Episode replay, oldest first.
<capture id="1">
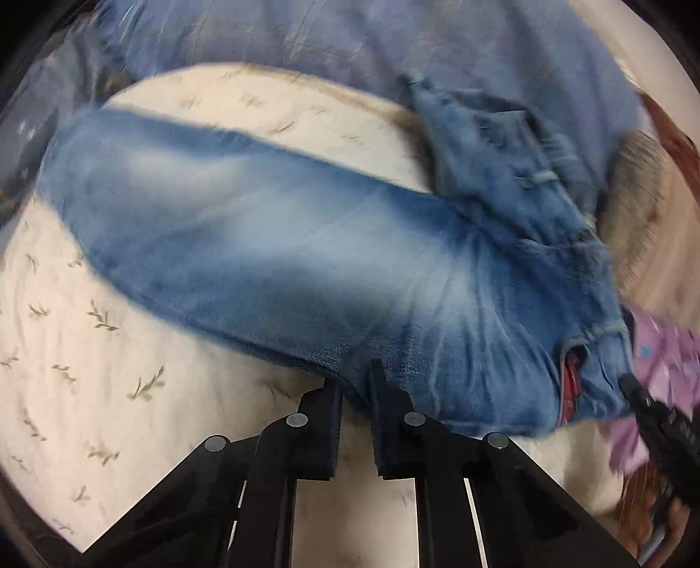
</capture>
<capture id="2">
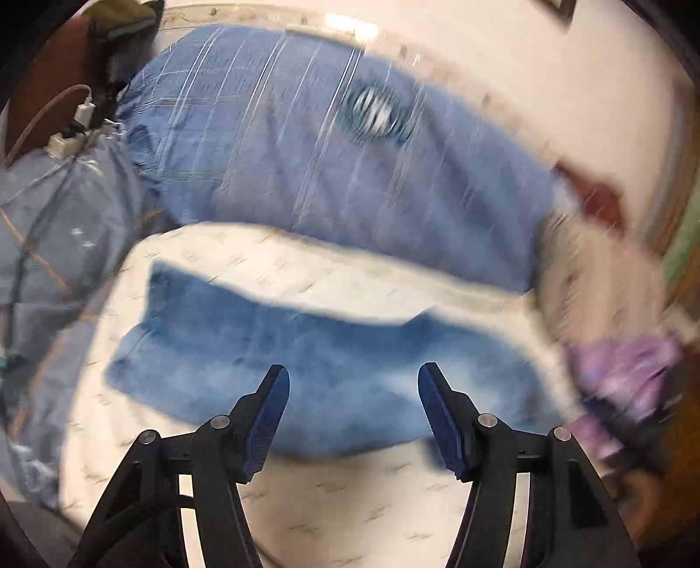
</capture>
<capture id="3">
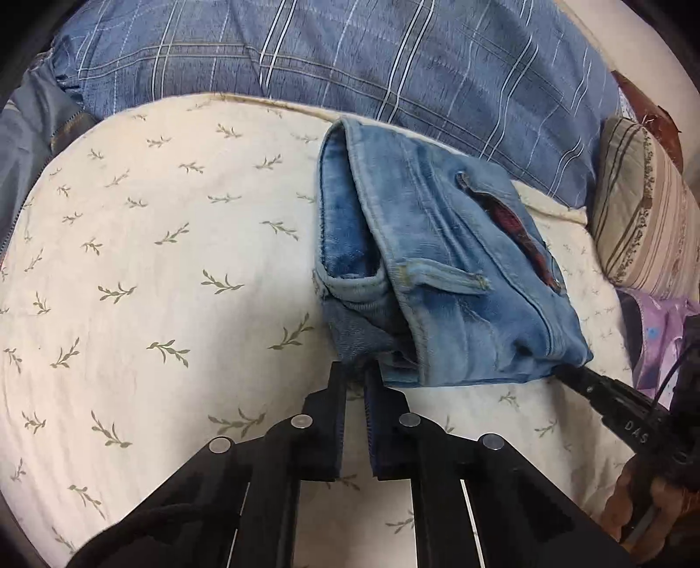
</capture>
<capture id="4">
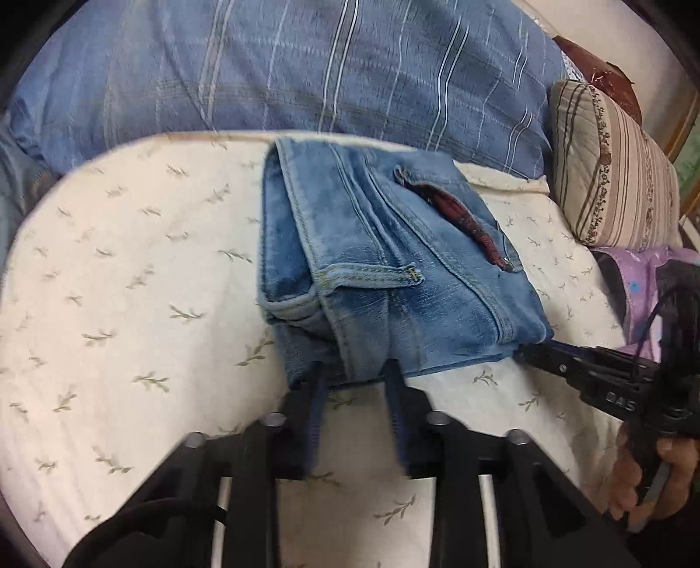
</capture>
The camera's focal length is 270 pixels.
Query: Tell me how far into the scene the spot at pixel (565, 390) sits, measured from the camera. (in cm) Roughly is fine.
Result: 18 cm
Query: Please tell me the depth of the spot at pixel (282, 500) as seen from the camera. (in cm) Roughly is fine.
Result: 10 cm
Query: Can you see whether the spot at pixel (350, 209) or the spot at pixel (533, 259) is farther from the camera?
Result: the spot at pixel (533, 259)
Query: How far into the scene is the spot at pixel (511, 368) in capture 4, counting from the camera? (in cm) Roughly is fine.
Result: 18 cm
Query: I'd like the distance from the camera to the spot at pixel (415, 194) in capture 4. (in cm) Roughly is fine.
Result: 17 cm
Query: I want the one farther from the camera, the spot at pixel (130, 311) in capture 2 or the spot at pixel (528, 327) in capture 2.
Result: the spot at pixel (528, 327) in capture 2
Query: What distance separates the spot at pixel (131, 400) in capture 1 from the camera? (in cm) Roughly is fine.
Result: 14 cm
